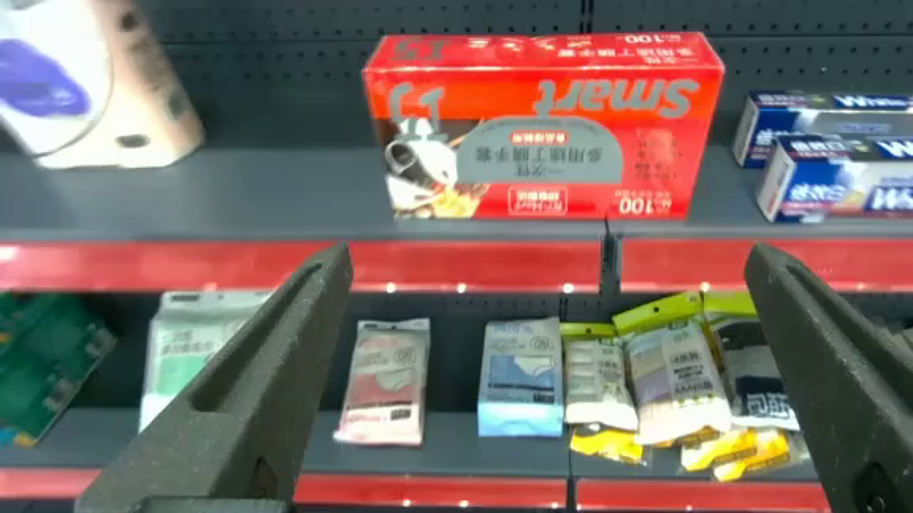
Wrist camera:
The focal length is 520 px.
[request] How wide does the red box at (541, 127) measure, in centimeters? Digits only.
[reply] 13.1
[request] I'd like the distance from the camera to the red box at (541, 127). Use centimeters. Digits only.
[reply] 36.0
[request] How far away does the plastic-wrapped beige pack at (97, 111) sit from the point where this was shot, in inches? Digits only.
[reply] 18.2
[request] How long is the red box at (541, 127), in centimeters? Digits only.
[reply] 23.1
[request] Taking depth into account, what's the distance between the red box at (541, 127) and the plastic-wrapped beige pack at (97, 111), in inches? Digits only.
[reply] 16.0
